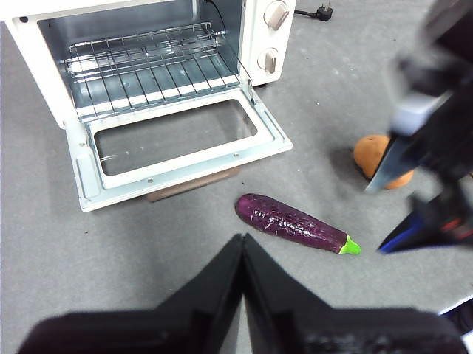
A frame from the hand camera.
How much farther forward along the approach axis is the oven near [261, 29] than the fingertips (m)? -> Around 0.431 m.
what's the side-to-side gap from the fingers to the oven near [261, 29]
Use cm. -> Right by 2.8 cm.
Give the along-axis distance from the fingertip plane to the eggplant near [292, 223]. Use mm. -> Around 282 mm.
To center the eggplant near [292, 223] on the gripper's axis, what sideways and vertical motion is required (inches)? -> Right by 2.5 in, then down by 5.4 in.
